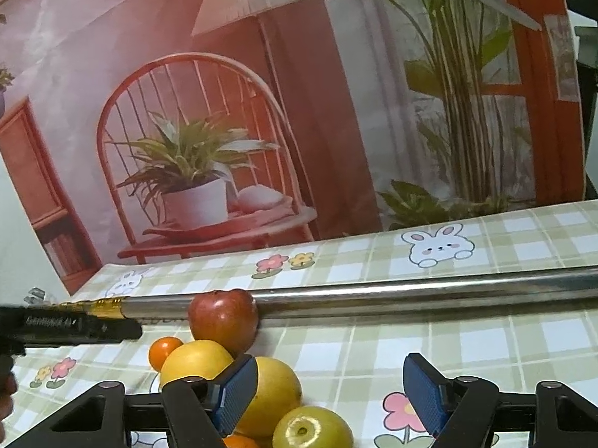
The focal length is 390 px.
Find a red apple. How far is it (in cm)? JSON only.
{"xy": [223, 316], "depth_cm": 30.3}
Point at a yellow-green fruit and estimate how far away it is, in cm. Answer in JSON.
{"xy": [311, 436], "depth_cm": 19.8}
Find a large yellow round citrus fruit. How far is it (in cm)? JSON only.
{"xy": [277, 397], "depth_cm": 23.0}
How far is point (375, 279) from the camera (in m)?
0.383
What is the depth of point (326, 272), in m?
0.420
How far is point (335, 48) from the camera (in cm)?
52.2
